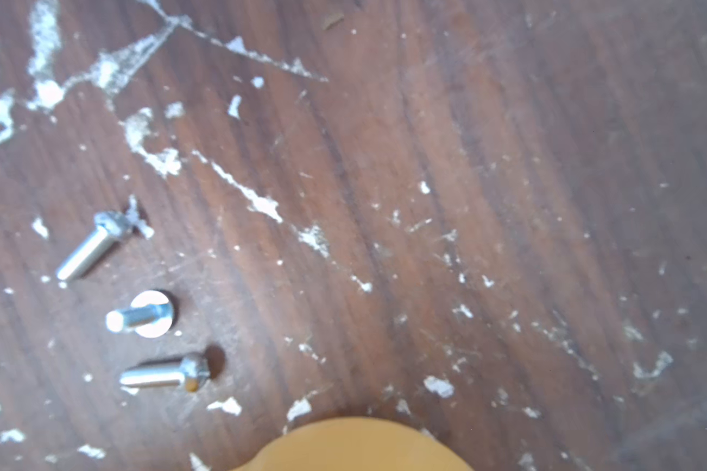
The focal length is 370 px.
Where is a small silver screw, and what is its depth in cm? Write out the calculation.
Position in the image: (146, 317)
Edges: (121, 332), (170, 302)
Size in pixels = √((170 − 121)² + (332 − 302)²) = 57 px
Actual size ≈ 1.7 cm
Depth = focal length × actual size / size in pixels = 370 × 1.7 / 57 = 11.0 cm
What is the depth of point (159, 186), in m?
0.104
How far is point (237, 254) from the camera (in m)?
0.102
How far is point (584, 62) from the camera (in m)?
0.096
